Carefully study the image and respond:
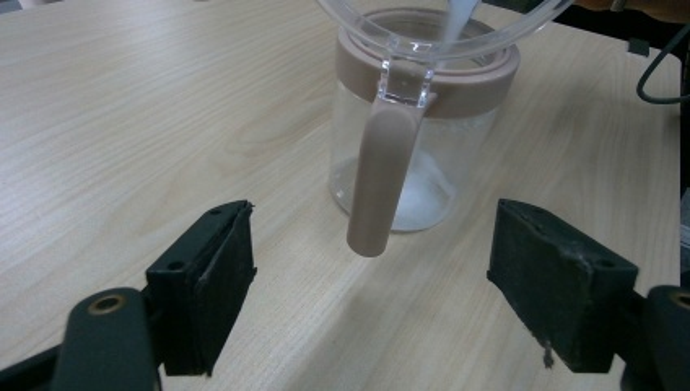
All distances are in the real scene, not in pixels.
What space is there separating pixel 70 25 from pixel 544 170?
17.61 inches

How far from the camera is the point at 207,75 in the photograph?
299 mm

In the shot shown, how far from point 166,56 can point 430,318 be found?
12.30 inches

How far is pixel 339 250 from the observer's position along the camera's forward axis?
0.186 m

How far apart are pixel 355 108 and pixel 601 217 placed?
0.575ft

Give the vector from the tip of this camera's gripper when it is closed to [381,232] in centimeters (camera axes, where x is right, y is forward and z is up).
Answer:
(0.5, 3.3, -0.8)

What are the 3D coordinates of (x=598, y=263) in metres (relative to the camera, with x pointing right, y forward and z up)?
(0.047, 0.066, -0.013)

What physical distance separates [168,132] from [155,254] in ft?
0.337

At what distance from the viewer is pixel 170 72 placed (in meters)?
0.299

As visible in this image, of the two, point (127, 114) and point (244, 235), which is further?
point (127, 114)

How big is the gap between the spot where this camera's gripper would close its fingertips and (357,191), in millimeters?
26

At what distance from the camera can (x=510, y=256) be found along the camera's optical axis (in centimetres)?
9.0

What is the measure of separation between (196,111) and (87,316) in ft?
0.749

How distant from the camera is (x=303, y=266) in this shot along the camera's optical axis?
178mm

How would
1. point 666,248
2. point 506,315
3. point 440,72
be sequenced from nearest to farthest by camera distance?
point 440,72 → point 506,315 → point 666,248

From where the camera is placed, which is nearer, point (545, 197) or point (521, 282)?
point (521, 282)

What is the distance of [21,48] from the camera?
306 mm

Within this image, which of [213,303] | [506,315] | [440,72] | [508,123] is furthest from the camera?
[508,123]

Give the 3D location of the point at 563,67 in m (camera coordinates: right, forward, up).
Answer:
(0.229, 0.367, 0.134)

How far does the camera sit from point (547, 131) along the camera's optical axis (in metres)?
0.281

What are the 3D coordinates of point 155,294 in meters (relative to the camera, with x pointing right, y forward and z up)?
(-0.036, 0.066, -0.019)

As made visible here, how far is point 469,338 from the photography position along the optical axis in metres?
0.158

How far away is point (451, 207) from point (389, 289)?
0.063 m

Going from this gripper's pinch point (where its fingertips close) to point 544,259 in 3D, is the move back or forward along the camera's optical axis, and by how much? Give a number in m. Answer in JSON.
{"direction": "back", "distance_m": 0.037}

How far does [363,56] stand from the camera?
0.454ft

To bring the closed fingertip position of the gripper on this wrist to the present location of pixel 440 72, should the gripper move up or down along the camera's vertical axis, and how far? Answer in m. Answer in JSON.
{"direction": "up", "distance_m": 0.053}

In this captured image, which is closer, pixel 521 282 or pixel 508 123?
pixel 521 282
